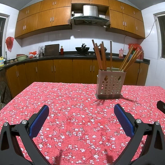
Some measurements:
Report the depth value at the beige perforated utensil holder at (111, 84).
approx. 34.7cm

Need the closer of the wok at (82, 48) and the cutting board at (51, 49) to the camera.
the wok

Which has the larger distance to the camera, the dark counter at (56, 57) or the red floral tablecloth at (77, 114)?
the dark counter

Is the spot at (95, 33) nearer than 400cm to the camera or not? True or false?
true

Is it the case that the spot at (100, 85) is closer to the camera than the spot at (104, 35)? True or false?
true

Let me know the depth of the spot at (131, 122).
approx. 6.4cm

